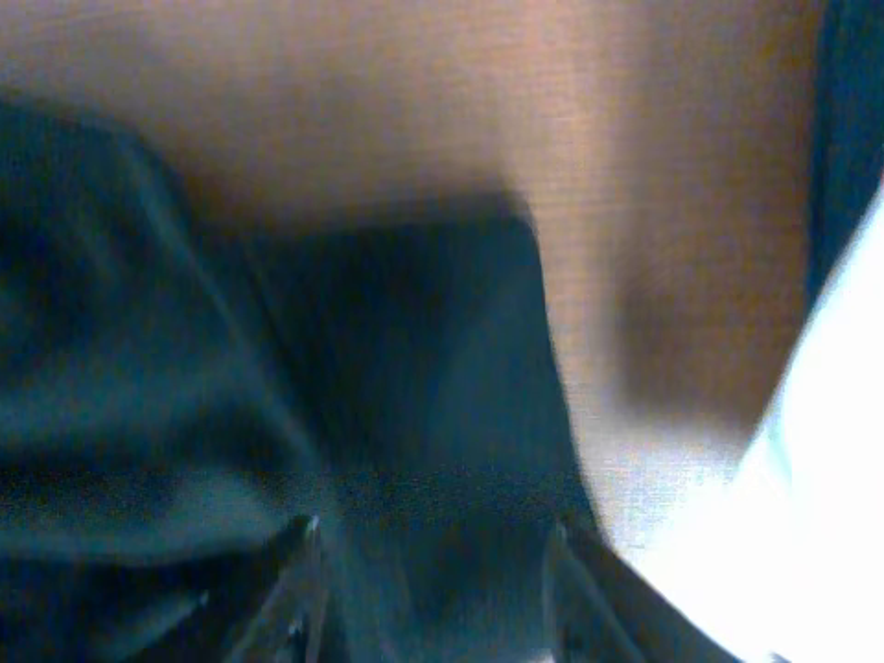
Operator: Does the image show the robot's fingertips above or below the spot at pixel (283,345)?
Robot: below
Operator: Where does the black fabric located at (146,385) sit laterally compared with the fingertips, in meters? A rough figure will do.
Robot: 0.09 m to the left
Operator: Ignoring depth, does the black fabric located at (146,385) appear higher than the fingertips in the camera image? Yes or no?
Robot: yes
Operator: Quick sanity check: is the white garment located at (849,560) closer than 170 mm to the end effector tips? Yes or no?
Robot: yes
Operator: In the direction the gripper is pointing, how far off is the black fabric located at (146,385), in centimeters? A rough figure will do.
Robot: 9 cm
